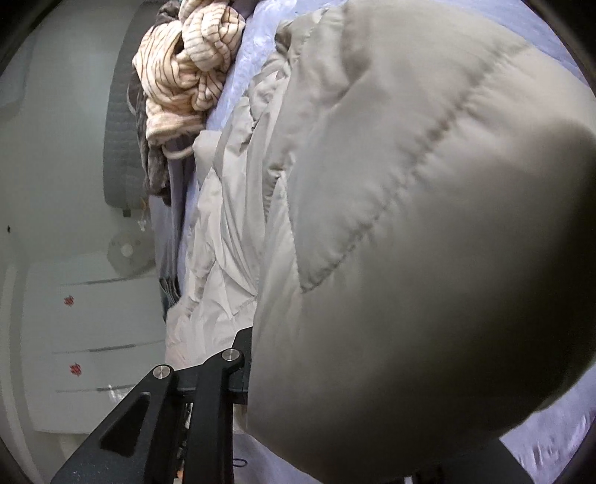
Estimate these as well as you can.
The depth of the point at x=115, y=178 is 132cm.
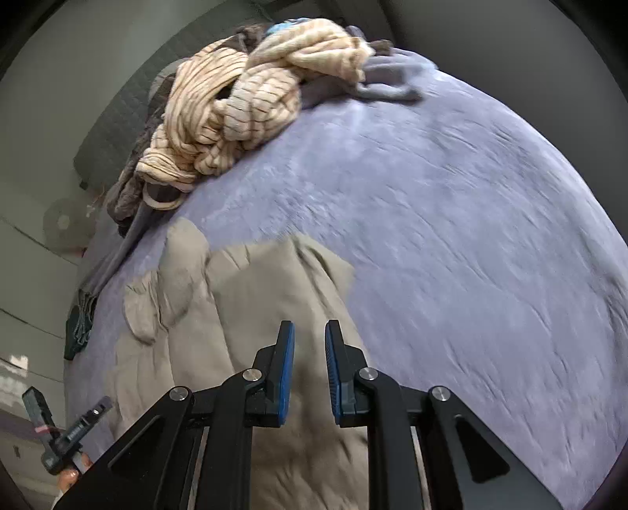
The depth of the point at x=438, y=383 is 14cm.
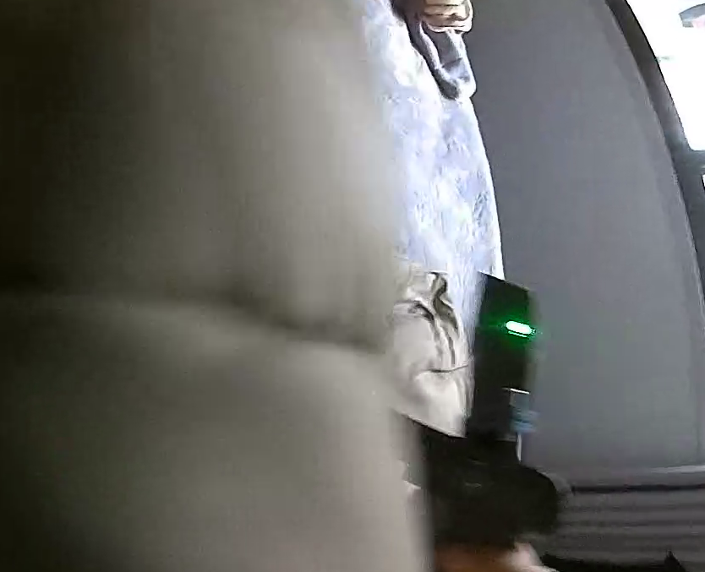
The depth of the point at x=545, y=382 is 112cm.
